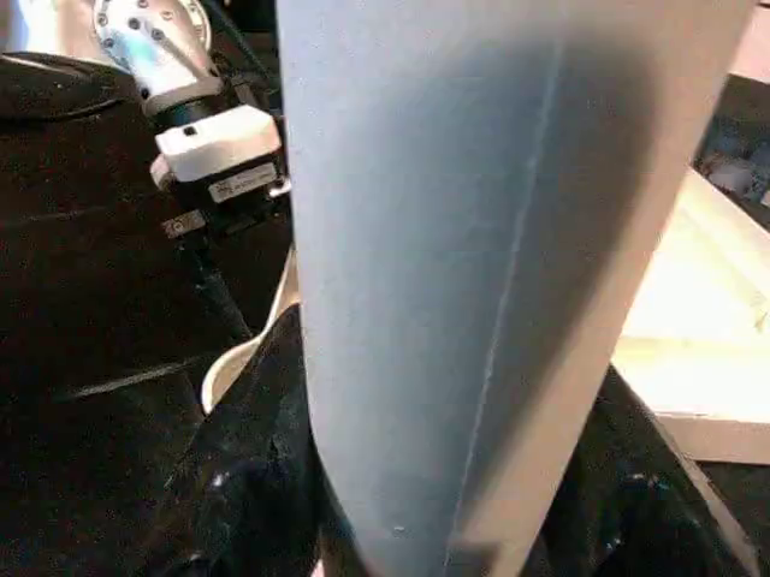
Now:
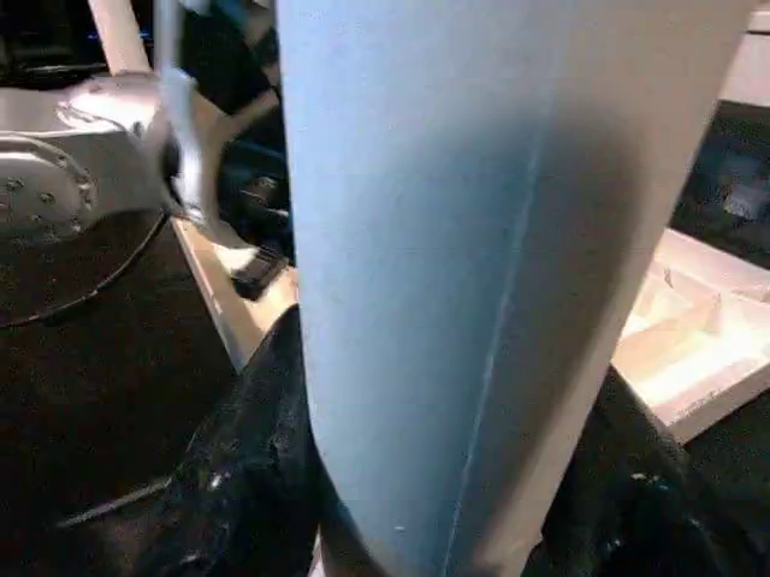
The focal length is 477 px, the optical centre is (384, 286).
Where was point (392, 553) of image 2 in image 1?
moved
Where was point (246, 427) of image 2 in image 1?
on the gripper
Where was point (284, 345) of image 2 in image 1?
on the gripper
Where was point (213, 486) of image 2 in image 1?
on the gripper
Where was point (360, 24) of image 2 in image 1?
out of view
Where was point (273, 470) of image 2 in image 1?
on the gripper
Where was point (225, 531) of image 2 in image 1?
on the gripper
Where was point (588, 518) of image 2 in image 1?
on the gripper
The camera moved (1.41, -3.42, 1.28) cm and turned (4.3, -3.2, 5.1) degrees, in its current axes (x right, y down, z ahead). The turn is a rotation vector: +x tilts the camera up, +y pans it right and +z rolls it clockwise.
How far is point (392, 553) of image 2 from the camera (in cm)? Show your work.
In image 1: it moved, so can't triangulate
Depth ≈ 7.1 cm
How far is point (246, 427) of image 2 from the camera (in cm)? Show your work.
In image 1: it moves with the camera, so can't triangulate
Depth ≈ 6.4 cm
